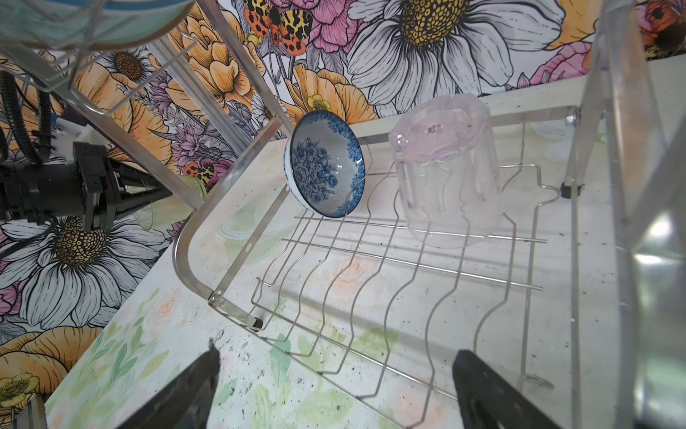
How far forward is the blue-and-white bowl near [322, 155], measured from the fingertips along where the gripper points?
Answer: Approximately 27.5 centimetres
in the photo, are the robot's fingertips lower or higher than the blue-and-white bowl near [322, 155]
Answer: Lower
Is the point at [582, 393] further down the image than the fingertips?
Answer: Yes
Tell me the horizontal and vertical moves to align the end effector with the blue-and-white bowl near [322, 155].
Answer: Left: 1.5 centimetres, up: 2.1 centimetres
